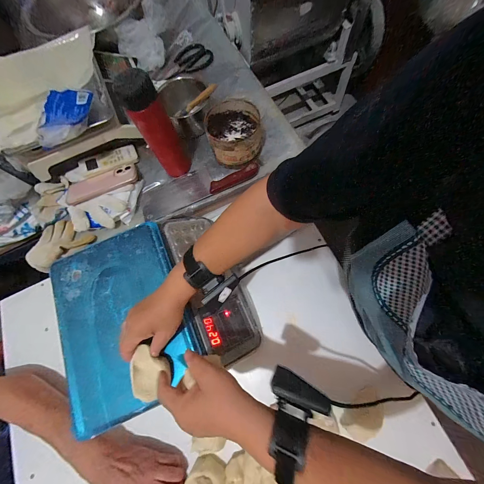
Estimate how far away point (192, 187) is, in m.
0.504
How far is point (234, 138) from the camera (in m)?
0.471
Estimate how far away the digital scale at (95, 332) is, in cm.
44.6
